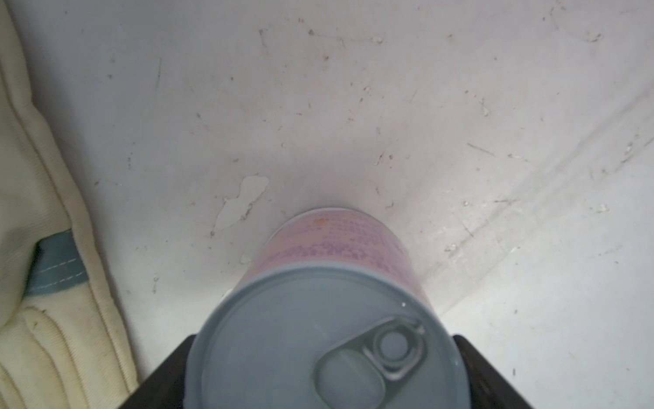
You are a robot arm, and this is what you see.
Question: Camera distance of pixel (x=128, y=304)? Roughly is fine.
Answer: 15 cm.

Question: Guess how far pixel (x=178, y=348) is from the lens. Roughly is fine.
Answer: 7 cm.

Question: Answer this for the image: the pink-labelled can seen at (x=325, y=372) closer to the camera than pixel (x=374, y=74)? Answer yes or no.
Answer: Yes.

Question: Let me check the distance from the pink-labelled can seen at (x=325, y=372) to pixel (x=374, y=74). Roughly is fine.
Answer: 10 cm.

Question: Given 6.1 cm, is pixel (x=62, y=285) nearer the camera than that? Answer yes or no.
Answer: No.

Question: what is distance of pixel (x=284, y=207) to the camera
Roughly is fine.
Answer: 14 cm.

